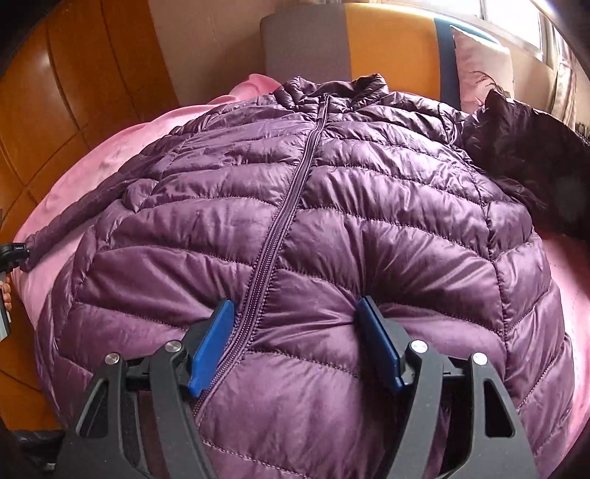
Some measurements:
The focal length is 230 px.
Does the spot at 165,117 appear closer to the camera than the spot at 247,188 in this picture?
no
Does the spot at 218,123 appear closer to the camera than the spot at 155,305 in this picture?
no
Does the spot at 283,251 appear closer to the camera than the spot at 398,363 in this picture?
no
